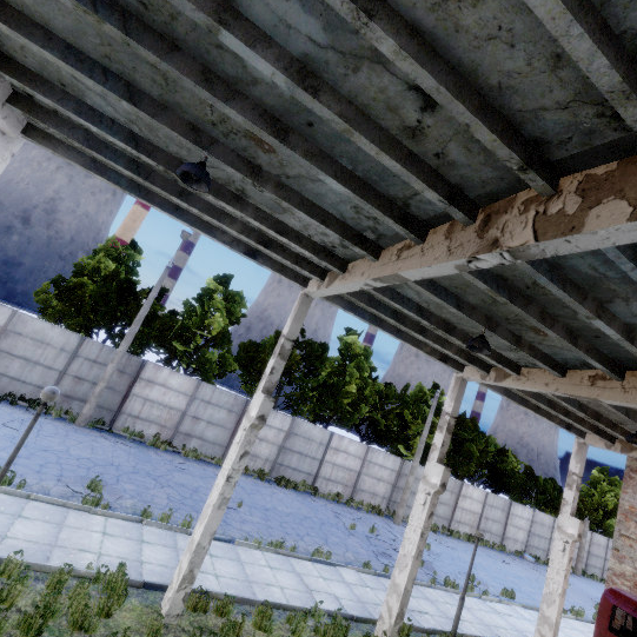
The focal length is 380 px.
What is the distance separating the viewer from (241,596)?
9998 mm

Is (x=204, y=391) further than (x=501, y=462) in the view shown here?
No

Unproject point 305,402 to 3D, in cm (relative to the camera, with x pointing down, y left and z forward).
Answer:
(570, 81, 2665)

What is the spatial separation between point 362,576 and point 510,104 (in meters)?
16.1

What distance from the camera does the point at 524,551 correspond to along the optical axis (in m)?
31.8

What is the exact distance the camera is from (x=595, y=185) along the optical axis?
11.6ft

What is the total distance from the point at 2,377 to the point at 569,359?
22.4 metres

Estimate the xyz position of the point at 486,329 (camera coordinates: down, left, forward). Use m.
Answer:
(0.21, -3.69, 8.07)

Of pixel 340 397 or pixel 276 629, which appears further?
pixel 340 397

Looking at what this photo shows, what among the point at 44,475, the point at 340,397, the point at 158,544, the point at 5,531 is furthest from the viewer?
the point at 340,397

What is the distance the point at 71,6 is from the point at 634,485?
19.3 meters

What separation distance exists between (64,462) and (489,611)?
17.8 metres

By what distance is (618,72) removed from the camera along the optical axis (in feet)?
8.25

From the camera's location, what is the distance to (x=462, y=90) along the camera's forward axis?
338 centimetres

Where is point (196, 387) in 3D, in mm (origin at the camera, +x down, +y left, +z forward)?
(3749, 6692, 21487)

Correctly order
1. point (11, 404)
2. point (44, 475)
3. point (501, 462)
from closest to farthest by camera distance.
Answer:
1. point (44, 475)
2. point (11, 404)
3. point (501, 462)

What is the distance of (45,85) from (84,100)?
1.76ft

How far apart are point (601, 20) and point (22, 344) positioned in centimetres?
2260

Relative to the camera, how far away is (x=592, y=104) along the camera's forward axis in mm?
3091

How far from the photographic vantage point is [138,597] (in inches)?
344

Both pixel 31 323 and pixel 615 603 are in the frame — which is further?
pixel 31 323

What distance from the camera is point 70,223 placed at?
76.5 metres

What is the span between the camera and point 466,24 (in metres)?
2.93
